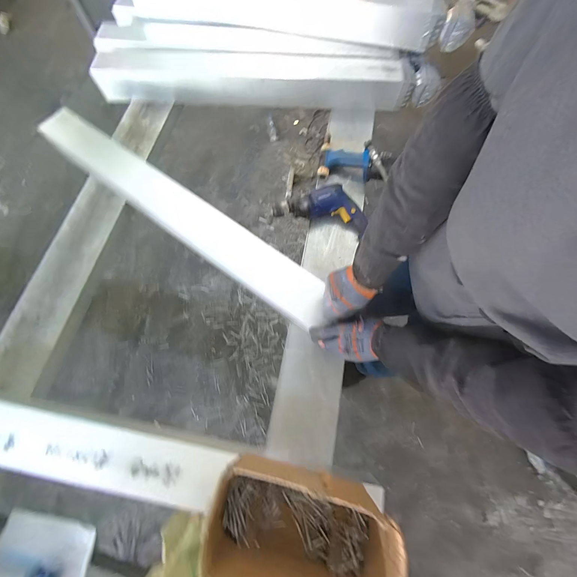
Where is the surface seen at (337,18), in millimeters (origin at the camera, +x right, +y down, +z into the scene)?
(152, -834, 859)

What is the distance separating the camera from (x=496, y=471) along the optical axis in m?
1.114

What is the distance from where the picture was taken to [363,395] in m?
1.252

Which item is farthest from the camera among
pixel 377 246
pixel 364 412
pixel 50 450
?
pixel 364 412

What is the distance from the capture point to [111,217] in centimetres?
82.2

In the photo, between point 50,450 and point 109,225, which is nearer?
point 50,450

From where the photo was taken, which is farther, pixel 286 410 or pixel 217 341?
pixel 217 341

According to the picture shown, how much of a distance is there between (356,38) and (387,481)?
1604 millimetres

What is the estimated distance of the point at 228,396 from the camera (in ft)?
4.104

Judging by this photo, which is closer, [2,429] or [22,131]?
[2,429]

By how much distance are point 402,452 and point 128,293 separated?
1.447m

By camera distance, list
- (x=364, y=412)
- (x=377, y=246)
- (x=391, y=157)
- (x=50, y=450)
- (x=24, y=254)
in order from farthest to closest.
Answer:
(x=24, y=254) → (x=364, y=412) → (x=391, y=157) → (x=50, y=450) → (x=377, y=246)

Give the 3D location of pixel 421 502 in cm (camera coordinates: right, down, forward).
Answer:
(52.0, 83.7, 108.9)

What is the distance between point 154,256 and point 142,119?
66.3cm

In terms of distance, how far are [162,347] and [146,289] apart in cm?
30.6

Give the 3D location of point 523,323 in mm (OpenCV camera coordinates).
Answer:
(274, 41, 324)

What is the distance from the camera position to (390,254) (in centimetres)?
47.2

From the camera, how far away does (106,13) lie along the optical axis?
6.210ft

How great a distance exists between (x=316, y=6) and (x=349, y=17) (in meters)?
0.109

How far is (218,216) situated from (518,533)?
62.29 inches

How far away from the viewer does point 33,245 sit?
1.584 meters

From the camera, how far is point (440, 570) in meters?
1.020

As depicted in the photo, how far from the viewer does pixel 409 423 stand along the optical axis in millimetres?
1198
